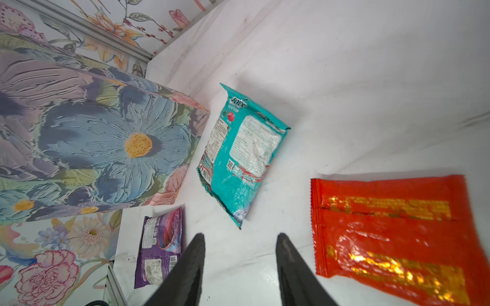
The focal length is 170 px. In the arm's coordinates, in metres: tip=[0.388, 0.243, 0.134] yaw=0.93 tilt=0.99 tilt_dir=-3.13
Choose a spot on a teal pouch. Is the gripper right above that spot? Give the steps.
Teal pouch: pixel (249, 133)
Going straight down, the gripper lands at: (309, 219)
Error right in the image ≈ -0.055 m
Error up in the image ≈ 0.092 m
Image right, in the arm's axes = (cos(yaw), sin(yaw)) = (cos(0.93), sin(0.93)) = (0.598, 0.802)
Image up, in the arm's axes = (-sin(yaw), cos(yaw)) = (-0.802, 0.598)
Move = error right * image right + error up * image up = -0.055 * (0.598, 0.802) + 0.092 * (-0.802, 0.598) = (-0.107, 0.011) m
Goal = tip + move = (0.388, 0.243) + (-0.107, 0.011) = (0.281, 0.254) m
Distance to move = sqrt((-0.107)^2 + 0.011^2) = 0.108 m
Lined up (within 0.02 m)? 0.108 >= 0.02, so no
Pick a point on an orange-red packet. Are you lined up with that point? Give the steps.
Orange-red packet: pixel (395, 237)
Going straight down, the gripper lands at: (309, 219)
Error right in the image ≈ 0.063 m
Error up in the image ≈ -0.006 m
Image right, in the arm's axes = (cos(yaw), sin(yaw)) = (cos(0.93), sin(0.93)) = (0.598, 0.802)
Image up, in the arm's axes = (-sin(yaw), cos(yaw)) = (-0.802, 0.598)
Move = error right * image right + error up * image up = 0.063 * (0.598, 0.802) + (-0.006) * (-0.802, 0.598) = (0.042, 0.047) m
Goal = tip + move = (0.388, 0.243) + (0.042, 0.047) = (0.430, 0.290) m
Distance to move = sqrt(0.042^2 + 0.047^2) = 0.063 m
Lined up (within 0.02 m)? 0.063 >= 0.02, so no
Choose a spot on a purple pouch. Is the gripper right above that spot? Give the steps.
Purple pouch: pixel (159, 254)
Going straight down, the gripper lands at: (309, 219)
Error right in the image ≈ -0.296 m
Error up in the image ≈ -0.083 m
Image right, in the arm's axes = (cos(yaw), sin(yaw)) = (cos(0.93), sin(0.93)) = (0.598, 0.802)
Image up, in the arm's axes = (-sin(yaw), cos(yaw)) = (-0.802, 0.598)
Move = error right * image right + error up * image up = -0.296 * (0.598, 0.802) + (-0.083) * (-0.802, 0.598) = (-0.110, -0.287) m
Goal = tip + move = (0.388, 0.243) + (-0.110, -0.287) = (0.278, -0.044) m
Distance to move = sqrt((-0.110)^2 + (-0.287)^2) = 0.307 m
Lined up (within 0.02 m)? 0.307 >= 0.02, so no
